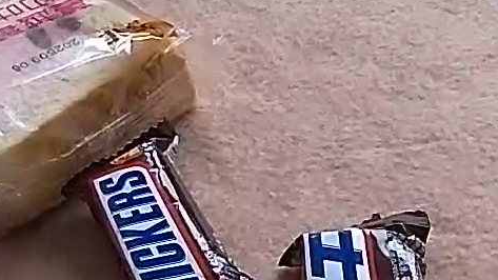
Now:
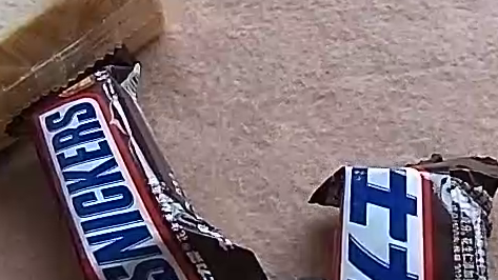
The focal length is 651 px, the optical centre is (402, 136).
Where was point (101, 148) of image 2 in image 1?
[153, 211]
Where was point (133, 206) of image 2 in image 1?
[184, 261]
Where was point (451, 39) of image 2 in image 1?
[445, 117]
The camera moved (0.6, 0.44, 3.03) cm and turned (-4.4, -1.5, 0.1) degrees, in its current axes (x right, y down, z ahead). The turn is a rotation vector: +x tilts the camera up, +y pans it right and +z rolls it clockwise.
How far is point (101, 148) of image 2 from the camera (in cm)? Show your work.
Same point in image 1: (153, 211)
Lens distortion: too large to triangulate
Depth by eye ≈ 13.3 cm
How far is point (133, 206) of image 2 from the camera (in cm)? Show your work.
Same point in image 1: (184, 261)
Lens distortion: too large to triangulate
Depth by eye ≈ 12.4 cm
